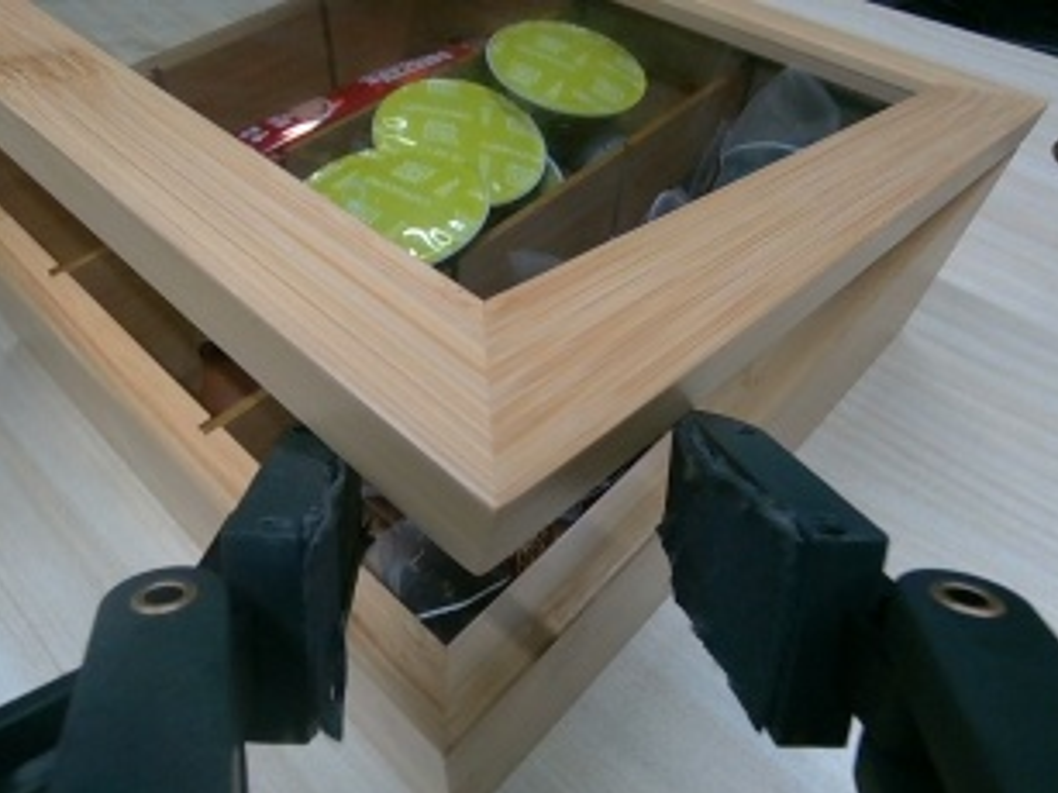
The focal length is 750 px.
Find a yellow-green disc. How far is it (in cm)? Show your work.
Location: (560, 63)
Opposite edges: (491, 44), (642, 94)
Size in pixels = √((642 - 491)² + (94 - 44)²) = 159 px
Actual size ≈ 5.2 cm
Distance = focal length × actual size / size in pixels = 750 × 5.2 / 159 = 24.5 cm
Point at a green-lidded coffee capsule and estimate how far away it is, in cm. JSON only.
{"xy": [411, 194], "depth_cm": 19.0}
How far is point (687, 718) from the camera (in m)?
0.187
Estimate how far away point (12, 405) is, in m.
0.256
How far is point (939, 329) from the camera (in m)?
0.269
